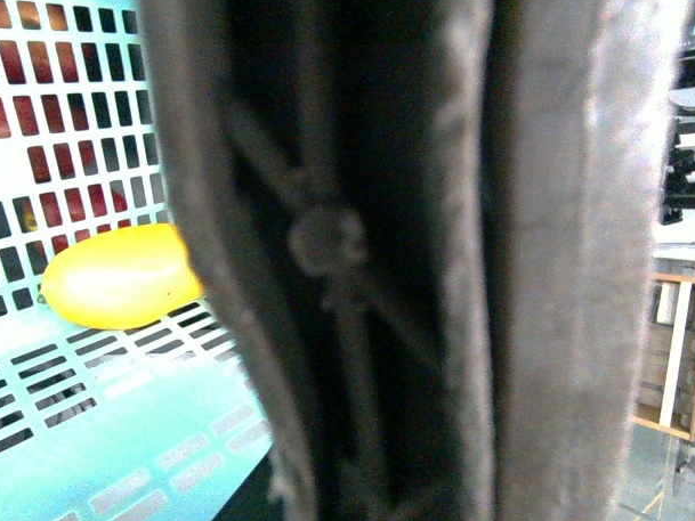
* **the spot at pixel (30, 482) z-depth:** 7.5 inches
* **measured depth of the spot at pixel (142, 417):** 8.9 inches
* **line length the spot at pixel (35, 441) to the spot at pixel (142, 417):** 1.9 inches
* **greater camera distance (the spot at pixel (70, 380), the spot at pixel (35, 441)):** The spot at pixel (70, 380)
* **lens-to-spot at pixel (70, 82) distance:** 10.1 inches
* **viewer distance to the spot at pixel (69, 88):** 9.9 inches
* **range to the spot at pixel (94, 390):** 9.4 inches
